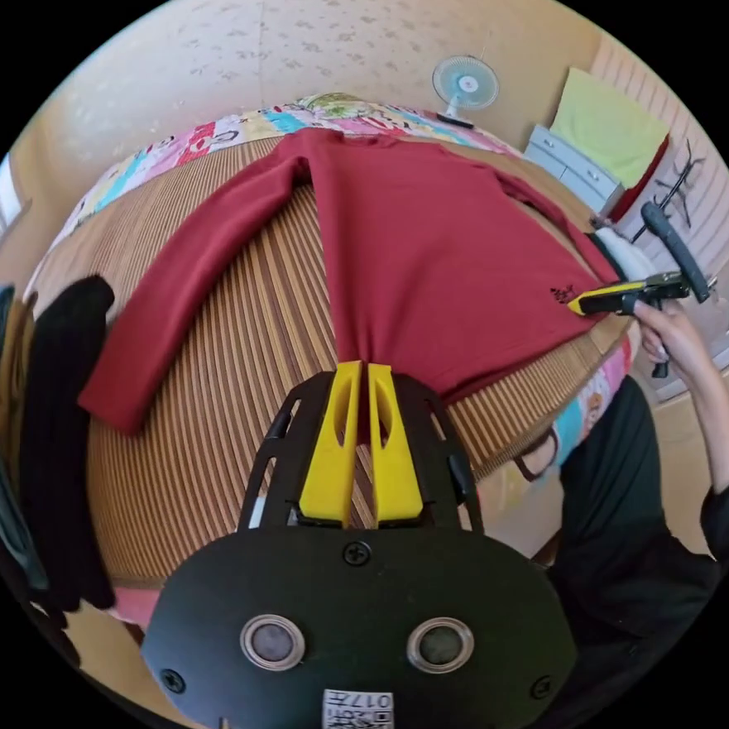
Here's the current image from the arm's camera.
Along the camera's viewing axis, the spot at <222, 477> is 5.5in out.
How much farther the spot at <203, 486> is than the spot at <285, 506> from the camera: 3.0in.
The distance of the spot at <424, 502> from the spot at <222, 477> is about 5.9in.
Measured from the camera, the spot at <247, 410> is 6.2in away.
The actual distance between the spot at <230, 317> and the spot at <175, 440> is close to 4.5in.
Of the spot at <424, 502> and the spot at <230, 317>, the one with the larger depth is the spot at <230, 317>.
